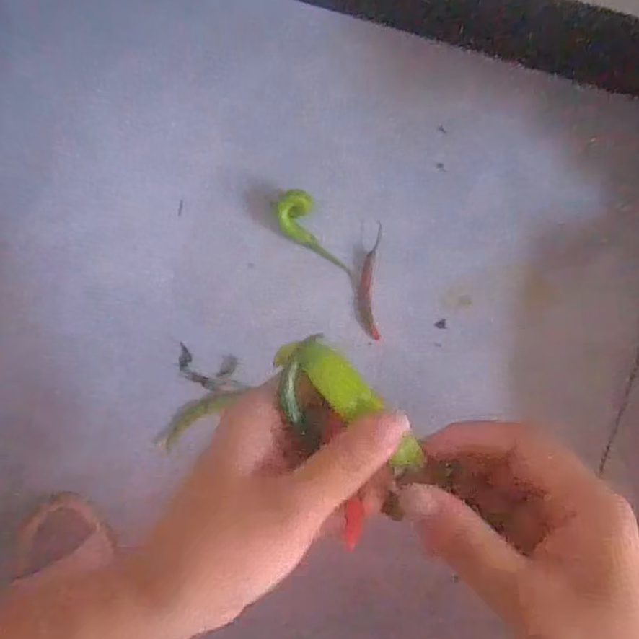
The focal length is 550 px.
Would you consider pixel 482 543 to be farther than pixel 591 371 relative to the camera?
No

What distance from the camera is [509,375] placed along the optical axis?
1.622 feet

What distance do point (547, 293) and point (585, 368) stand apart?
0.07 m

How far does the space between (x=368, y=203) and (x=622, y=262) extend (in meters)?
0.23

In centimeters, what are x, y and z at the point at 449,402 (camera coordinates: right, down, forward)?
(11.7, 7.5, 49.1)

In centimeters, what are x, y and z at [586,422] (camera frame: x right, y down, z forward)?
(24.1, 9.3, 49.1)

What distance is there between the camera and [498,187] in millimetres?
483

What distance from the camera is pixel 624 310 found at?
0.48 metres

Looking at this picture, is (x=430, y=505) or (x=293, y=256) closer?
(x=430, y=505)

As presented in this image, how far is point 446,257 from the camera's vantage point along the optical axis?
49.0cm

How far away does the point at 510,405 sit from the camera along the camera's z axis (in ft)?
1.62

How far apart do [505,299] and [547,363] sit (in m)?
0.07

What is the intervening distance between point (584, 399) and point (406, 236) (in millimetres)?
218

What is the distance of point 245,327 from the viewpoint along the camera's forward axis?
0.49 m

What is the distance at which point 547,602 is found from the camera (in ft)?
0.59

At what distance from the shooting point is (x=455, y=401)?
19.35 inches

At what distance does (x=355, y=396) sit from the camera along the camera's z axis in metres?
0.21

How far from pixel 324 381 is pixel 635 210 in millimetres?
379

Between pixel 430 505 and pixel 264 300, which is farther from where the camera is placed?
pixel 264 300

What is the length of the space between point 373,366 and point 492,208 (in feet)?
0.58

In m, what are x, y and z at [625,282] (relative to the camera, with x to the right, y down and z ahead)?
(0.266, -0.032, 0.474)
